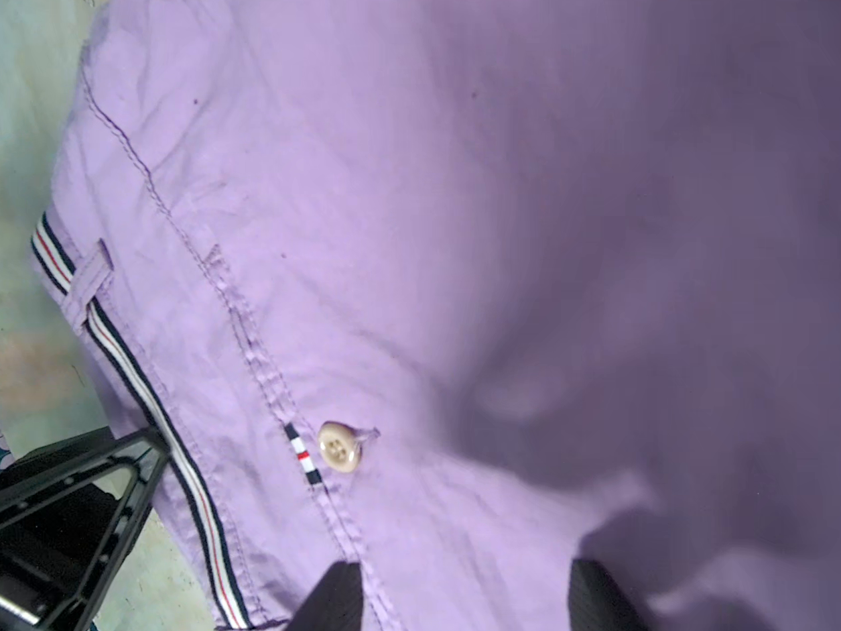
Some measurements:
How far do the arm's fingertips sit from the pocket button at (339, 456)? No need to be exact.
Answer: Approx. 6 centimeters.
